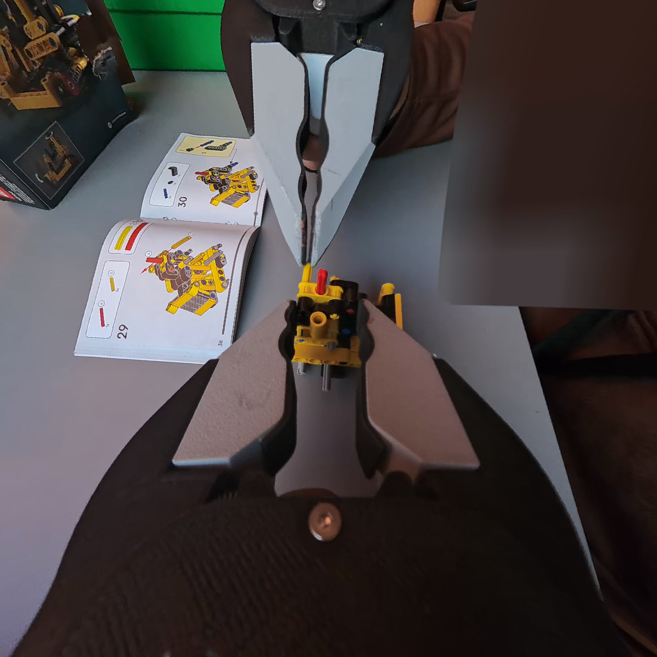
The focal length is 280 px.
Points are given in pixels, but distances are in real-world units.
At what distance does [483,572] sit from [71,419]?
21.1 cm

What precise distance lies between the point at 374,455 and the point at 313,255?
10.2 cm

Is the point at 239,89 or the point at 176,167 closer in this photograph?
the point at 239,89

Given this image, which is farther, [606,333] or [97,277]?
[97,277]

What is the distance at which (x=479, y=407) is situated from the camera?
3.00 inches

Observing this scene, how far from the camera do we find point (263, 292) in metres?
0.204

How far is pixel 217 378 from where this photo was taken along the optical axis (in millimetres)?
85

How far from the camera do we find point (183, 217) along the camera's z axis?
0.755 feet

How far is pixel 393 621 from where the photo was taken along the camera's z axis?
0.039m

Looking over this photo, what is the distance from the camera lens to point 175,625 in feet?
0.128

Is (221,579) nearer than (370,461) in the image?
Yes

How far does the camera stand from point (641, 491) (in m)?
0.136

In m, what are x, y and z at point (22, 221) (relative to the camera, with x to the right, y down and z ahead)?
(-0.250, -0.087, 0.225)

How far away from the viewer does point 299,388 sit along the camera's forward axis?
0.569 feet

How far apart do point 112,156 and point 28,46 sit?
0.078 meters

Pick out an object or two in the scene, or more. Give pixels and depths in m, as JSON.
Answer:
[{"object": "manual", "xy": [160, 284], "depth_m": 0.187}, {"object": "model", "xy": [327, 327], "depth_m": 0.136}]

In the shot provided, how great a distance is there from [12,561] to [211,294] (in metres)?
0.162

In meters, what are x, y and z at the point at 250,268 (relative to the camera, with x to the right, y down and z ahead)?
(-0.060, -0.046, 0.213)
